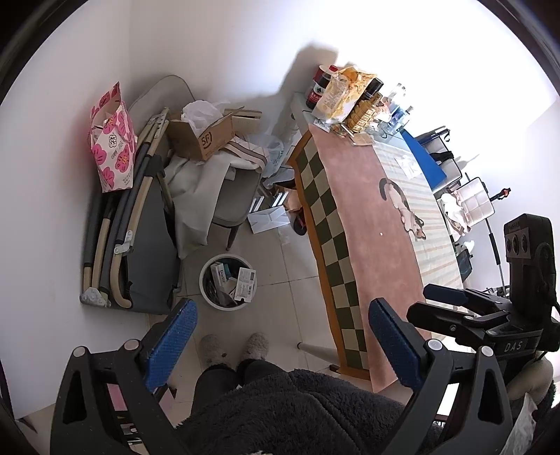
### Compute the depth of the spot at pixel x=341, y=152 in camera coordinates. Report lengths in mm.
725 millimeters

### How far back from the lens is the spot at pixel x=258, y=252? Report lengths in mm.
1261 millimeters

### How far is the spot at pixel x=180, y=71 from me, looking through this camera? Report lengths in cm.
57.2 centimeters

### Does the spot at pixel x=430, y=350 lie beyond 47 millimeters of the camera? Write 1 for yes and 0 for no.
1

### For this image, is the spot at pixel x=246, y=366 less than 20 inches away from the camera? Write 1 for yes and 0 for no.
0

